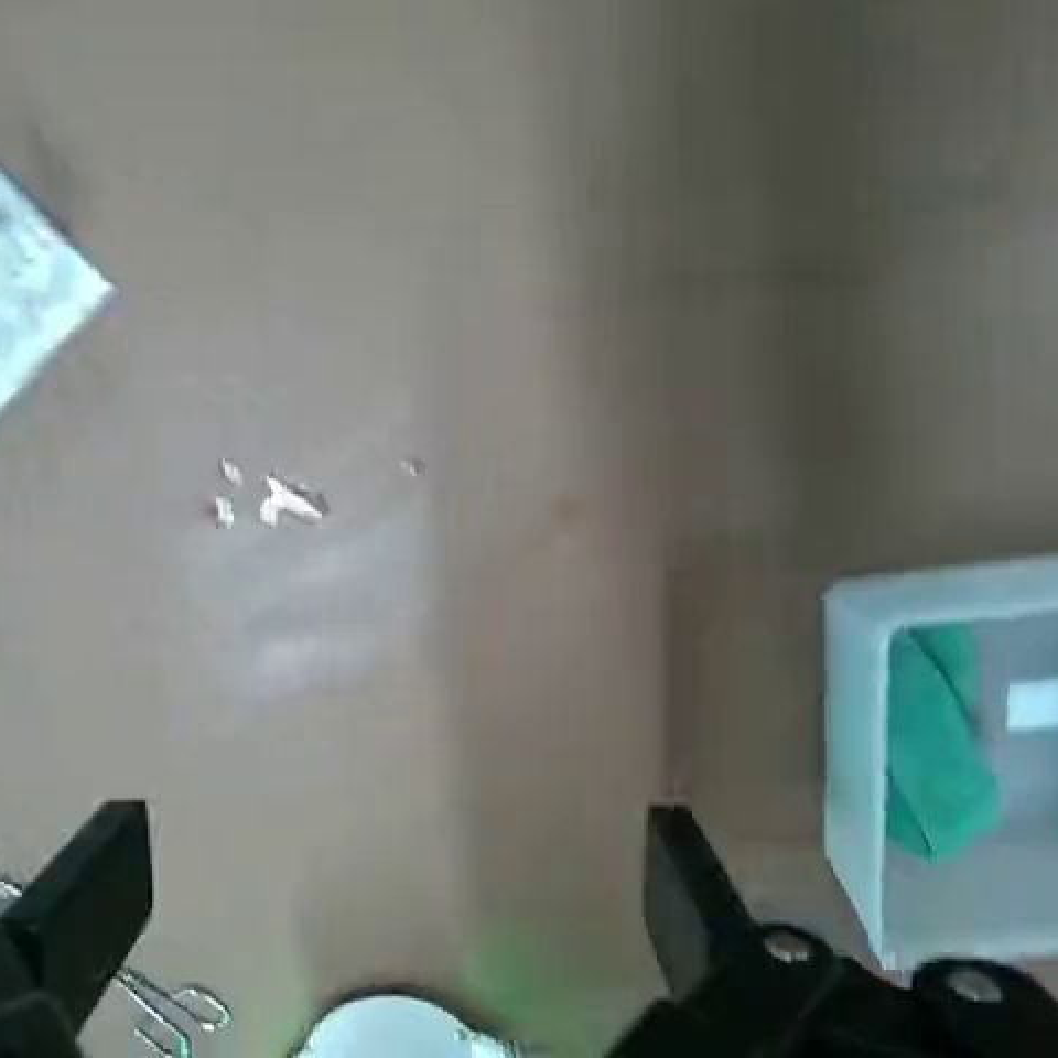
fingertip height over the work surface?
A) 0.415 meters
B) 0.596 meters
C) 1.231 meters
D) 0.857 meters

A) 0.415 meters

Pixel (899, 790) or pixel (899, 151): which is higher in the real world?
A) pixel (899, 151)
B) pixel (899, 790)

B) pixel (899, 790)

